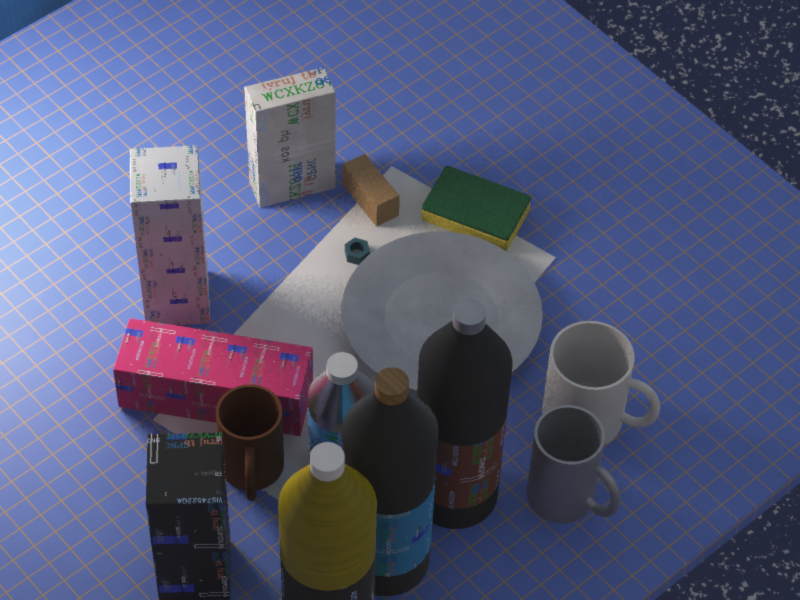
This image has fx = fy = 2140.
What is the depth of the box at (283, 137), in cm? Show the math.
Actual size ≈ 9.7 cm
Edges: (247, 139), (335, 135)
Apparent size = √((335 − 247)² + (139 − 135)²) = 88 px
Depth = focal length × actual size ÷ apparent size = 2140 × 9.7 ÷ 88 = 235.9 cm
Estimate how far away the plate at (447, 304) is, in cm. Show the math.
Actual size ≈ 21.6 cm
Edges: (343, 325), (536, 288)
Apparent size = √((536 − 343)² + (325 − 288)²) = 197 px
Depth = focal length × actual size ÷ apparent size = 2140 × 21.6 ÷ 197 = 234.6 cm
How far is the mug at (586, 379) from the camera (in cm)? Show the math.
Actual size ≈ 12.8 cm
Edges: (562, 330), (615, 435)
Apparent size = √((615 − 562)² + (435 − 330)²) = 118 px
Depth = focal length × actual size ÷ apparent size = 2140 × 12.8 ÷ 118 = 232.1 cm
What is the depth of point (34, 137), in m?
2.462
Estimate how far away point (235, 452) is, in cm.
213.0
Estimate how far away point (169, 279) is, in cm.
224.1
